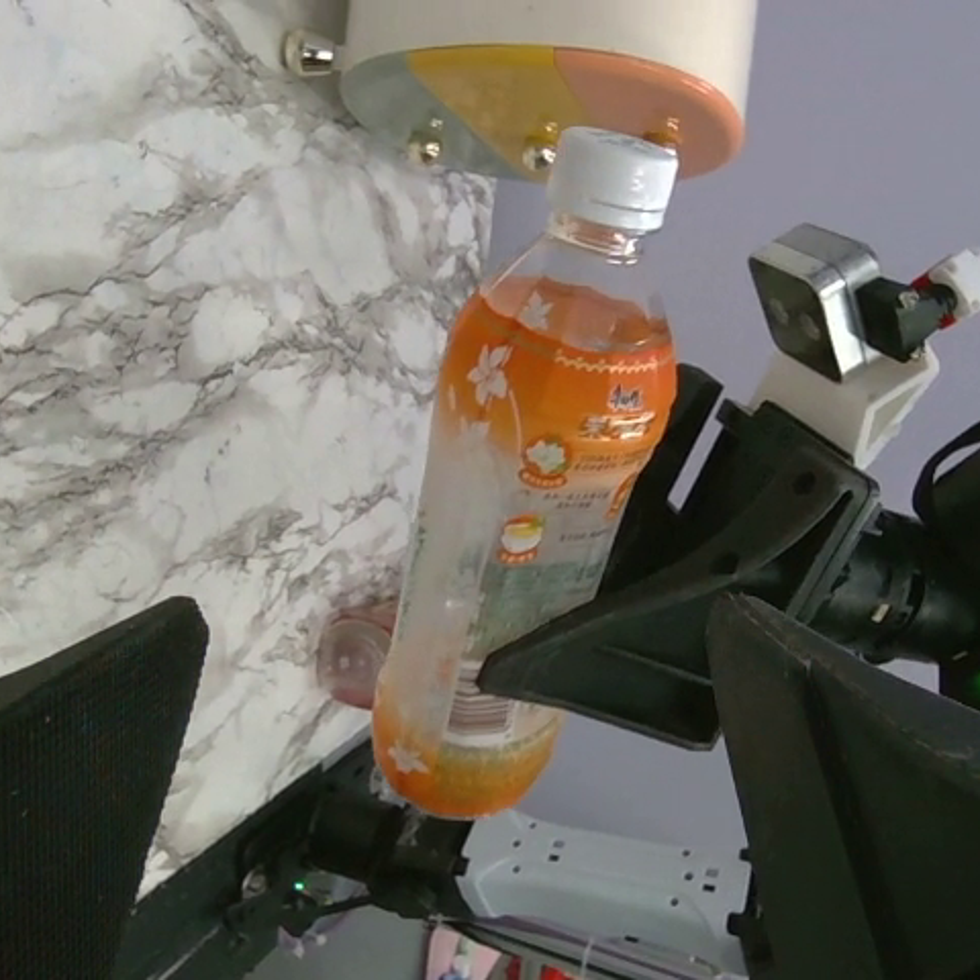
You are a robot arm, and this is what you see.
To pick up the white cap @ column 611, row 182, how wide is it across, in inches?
1 inch
